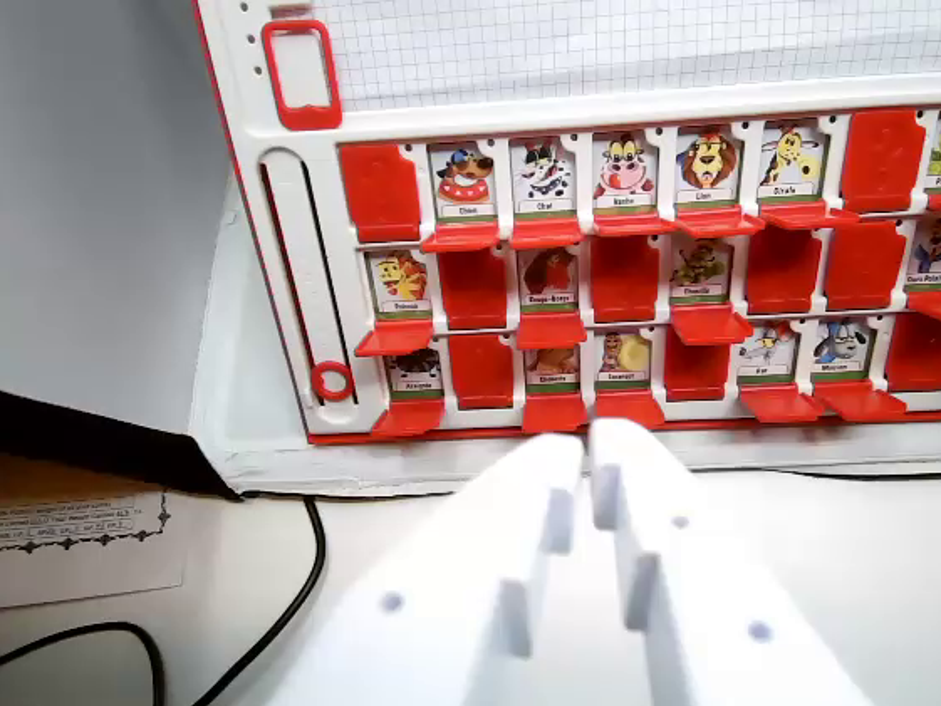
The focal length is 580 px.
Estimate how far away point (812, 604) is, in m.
0.262
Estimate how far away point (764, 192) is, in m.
0.230
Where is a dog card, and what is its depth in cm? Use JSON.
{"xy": [462, 171], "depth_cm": 22.9}
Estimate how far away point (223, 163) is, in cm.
33.5
